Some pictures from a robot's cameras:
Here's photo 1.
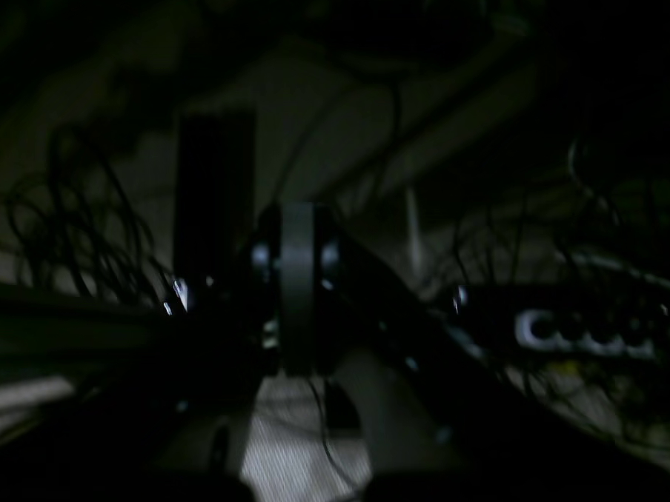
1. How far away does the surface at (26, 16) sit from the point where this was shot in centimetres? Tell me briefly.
Roughly 52.8cm.
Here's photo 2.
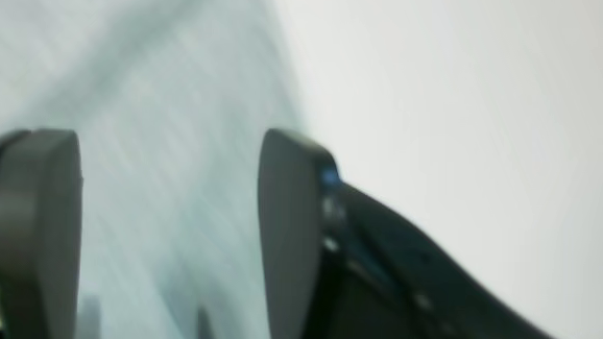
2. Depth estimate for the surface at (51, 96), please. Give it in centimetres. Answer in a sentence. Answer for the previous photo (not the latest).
The depth is 51.4cm.
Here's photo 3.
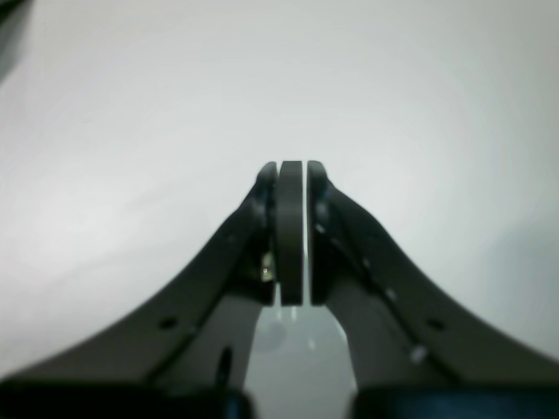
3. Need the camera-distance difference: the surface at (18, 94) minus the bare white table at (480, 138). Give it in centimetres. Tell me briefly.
Roughly 5.8cm farther from the camera.
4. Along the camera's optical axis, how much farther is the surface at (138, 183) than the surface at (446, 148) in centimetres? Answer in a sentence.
That's about 3.2cm.
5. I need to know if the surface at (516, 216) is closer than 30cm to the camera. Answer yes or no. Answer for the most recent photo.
yes
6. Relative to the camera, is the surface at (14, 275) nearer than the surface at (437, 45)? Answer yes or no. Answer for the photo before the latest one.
yes
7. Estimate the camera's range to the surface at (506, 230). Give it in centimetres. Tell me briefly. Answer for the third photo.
Depth: 18.1cm.
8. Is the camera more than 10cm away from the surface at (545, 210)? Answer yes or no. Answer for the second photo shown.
yes
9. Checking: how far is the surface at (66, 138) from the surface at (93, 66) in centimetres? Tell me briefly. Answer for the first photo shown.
approx 10.1cm
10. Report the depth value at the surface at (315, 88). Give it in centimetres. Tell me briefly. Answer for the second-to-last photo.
27.3cm, roughly.
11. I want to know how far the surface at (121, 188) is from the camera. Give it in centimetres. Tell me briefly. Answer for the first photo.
Roughly 49.7cm.
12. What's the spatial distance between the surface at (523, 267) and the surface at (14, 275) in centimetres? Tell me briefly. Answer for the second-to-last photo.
Around 24.3cm, point to point.
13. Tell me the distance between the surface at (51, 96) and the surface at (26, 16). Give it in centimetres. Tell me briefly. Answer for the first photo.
approx 12.2cm
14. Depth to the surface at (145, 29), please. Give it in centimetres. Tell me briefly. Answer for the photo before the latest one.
26.1cm or so.
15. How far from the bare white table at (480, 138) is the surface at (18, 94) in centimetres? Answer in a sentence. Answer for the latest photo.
They're about 30.2cm apart.
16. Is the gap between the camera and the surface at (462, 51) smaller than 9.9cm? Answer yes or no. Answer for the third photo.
no
